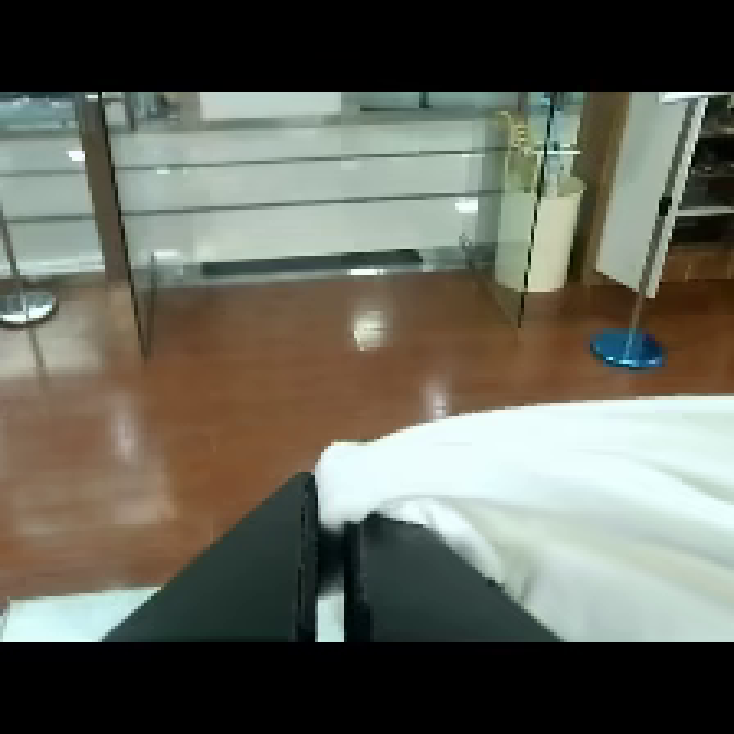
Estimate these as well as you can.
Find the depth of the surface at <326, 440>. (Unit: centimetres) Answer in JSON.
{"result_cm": 182.1}
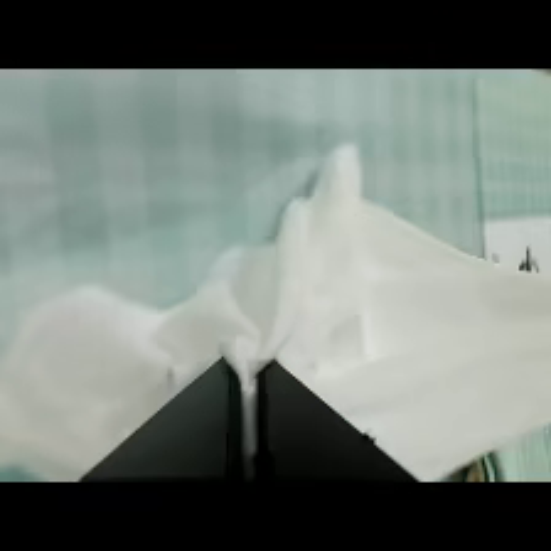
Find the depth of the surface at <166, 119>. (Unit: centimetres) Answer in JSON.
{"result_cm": 48.8}
